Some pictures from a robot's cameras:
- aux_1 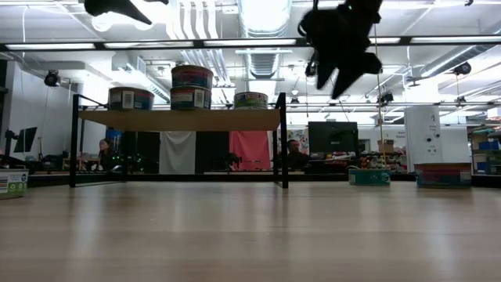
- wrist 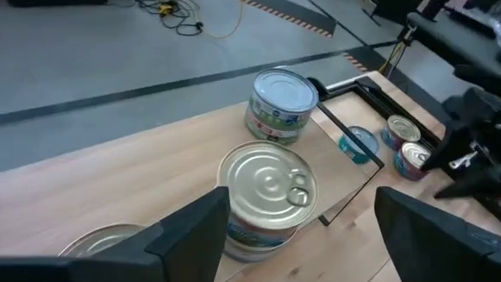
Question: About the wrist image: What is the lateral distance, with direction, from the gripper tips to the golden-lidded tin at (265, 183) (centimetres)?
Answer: left by 2.1

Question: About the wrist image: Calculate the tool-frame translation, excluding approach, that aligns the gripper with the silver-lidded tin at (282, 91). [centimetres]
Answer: left by 0.6, then up by 0.3

